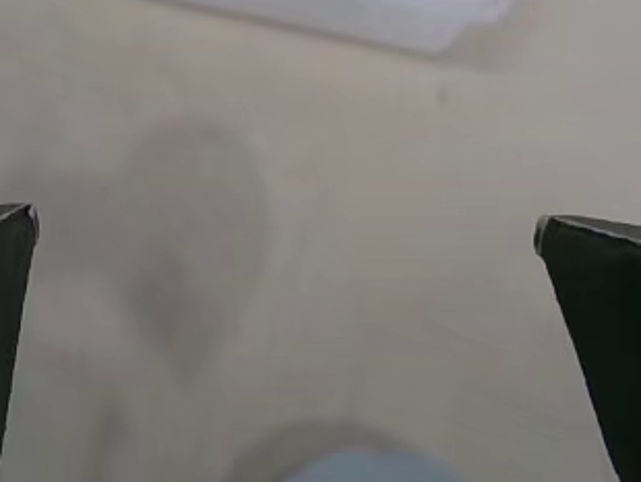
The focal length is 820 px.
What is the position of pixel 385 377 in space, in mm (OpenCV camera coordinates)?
(13, 28, 175)

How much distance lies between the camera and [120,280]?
0.567 feet

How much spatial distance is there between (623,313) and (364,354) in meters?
0.091

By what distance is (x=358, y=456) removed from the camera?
0.535ft

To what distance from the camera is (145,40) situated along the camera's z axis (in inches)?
7.83

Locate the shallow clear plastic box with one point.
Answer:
(294, 3)

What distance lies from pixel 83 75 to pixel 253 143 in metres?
0.045

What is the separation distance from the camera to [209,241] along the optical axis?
0.181 meters

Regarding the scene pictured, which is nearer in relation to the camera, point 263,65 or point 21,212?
point 21,212

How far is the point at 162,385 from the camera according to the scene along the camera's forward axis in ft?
0.545

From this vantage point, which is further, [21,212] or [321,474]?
[321,474]

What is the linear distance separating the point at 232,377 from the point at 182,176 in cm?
4.8

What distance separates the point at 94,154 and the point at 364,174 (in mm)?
64

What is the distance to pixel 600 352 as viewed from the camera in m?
0.097

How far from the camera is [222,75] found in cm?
20.1

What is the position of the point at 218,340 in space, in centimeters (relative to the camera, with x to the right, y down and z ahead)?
(-2.2, 2.1, 17.3)

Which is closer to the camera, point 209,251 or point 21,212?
point 21,212

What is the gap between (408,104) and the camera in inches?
8.27
